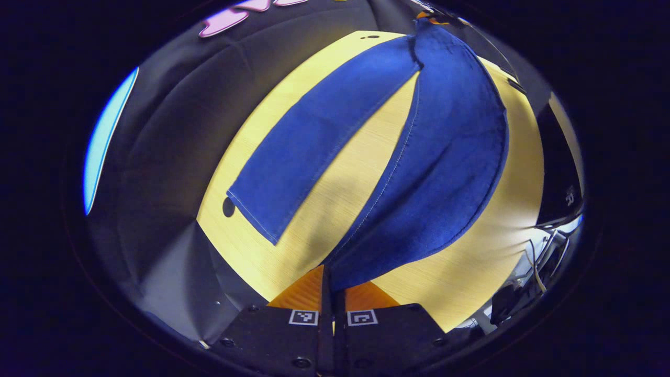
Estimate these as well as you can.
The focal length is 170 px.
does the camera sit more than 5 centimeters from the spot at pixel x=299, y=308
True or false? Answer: True.
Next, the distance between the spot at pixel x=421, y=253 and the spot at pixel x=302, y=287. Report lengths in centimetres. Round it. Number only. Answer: 16
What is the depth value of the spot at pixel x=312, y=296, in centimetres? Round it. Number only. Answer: 8
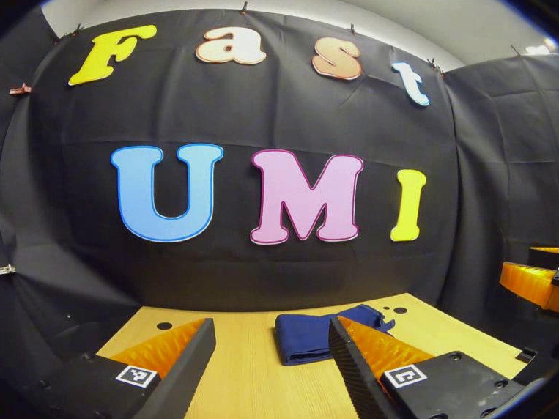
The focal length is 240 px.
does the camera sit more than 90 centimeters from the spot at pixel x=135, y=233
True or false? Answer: False.
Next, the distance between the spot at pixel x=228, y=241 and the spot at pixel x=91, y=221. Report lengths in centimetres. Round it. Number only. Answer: 44
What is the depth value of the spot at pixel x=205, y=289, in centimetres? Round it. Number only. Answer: 67
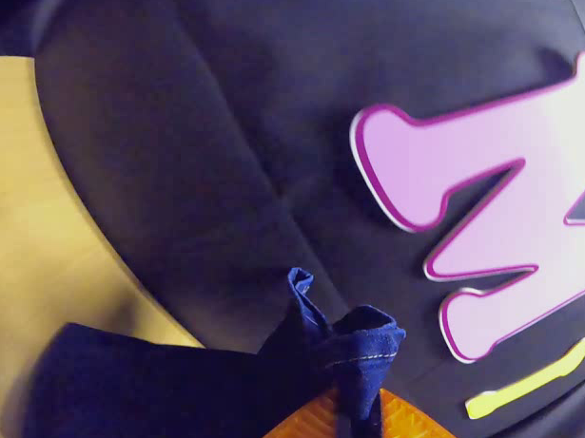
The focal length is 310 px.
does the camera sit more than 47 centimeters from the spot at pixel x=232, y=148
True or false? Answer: False.
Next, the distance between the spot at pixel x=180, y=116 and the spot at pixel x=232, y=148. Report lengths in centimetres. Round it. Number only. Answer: 5
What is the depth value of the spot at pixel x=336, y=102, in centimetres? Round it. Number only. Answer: 20
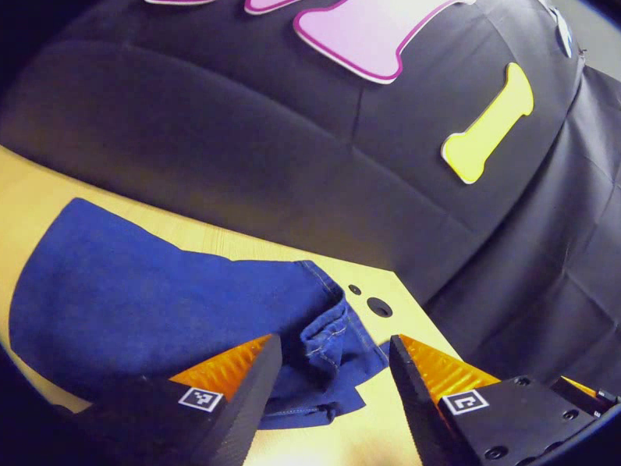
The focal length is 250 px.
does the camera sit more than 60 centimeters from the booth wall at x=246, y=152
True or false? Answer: False.
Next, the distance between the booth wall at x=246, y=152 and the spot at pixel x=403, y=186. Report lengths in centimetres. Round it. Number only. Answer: 22
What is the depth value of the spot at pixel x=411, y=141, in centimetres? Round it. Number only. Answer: 27
